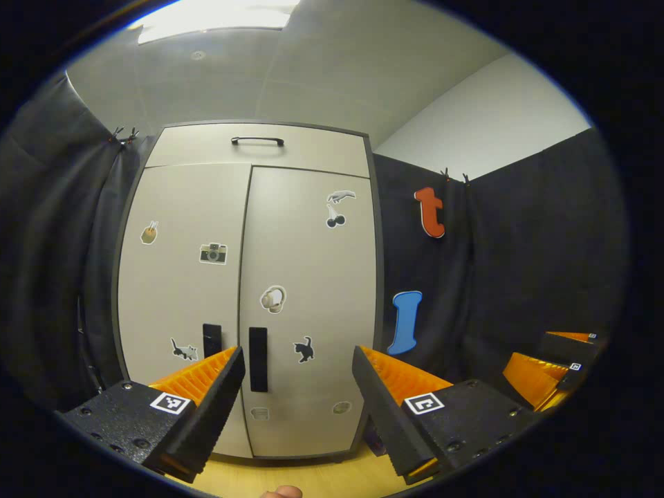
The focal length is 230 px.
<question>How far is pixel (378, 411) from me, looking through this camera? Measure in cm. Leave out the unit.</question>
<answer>7.8</answer>
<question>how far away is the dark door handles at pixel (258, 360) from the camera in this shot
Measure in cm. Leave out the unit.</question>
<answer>29.0</answer>
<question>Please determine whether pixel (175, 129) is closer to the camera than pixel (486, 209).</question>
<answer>Yes</answer>
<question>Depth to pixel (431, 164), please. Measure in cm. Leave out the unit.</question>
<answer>124.6</answer>
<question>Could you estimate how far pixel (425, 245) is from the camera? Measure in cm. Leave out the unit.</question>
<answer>74.3</answer>
